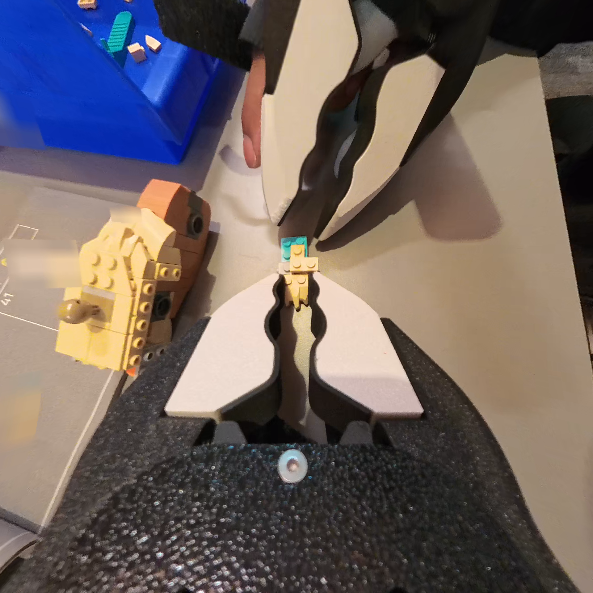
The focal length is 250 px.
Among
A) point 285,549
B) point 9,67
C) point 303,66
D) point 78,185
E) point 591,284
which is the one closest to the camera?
point 285,549

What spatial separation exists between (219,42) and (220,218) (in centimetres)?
8.7

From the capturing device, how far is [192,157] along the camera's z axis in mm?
188

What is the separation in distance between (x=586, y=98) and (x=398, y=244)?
362mm

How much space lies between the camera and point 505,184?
162mm

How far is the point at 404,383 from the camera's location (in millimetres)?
70

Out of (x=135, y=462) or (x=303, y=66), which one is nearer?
(x=135, y=462)

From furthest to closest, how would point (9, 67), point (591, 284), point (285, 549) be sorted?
point (591, 284) → point (9, 67) → point (285, 549)

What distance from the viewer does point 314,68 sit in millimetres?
99

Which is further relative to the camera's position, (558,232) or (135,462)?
(558,232)

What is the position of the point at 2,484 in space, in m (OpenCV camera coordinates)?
(-0.155, 0.099, 0.131)

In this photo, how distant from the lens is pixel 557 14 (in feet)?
0.567

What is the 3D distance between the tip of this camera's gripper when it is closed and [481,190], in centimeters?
13.7

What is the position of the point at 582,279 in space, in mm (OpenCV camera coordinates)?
(175, -10, 153)

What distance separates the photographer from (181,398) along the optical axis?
0.065 m

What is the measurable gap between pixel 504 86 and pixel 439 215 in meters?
0.121

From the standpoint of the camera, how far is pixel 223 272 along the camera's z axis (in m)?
0.161

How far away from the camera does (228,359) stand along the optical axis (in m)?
0.077

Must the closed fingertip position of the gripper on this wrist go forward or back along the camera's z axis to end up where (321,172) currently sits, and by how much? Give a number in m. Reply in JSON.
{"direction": "forward", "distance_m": 0.033}

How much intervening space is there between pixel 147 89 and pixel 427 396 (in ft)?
0.641

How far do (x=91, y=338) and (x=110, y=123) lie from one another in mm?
136

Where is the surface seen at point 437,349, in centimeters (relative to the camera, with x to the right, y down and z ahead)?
(7.9, 3.0, 13.9)

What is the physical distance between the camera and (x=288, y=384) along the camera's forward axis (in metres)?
0.139

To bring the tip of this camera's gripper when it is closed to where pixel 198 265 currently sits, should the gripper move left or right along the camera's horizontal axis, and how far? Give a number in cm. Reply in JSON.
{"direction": "left", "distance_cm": 6.3}

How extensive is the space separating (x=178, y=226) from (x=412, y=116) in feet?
0.420

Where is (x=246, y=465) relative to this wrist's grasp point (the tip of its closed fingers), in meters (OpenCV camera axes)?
(-0.009, 0.044, -0.094)

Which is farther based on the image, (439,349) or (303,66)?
(439,349)
